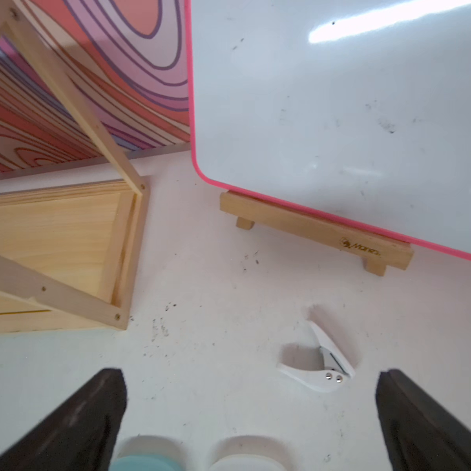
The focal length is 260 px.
how far from the pink-rimmed whiteboard located at (401, 123) are the gripper tips right now
Round it. -> 21 cm
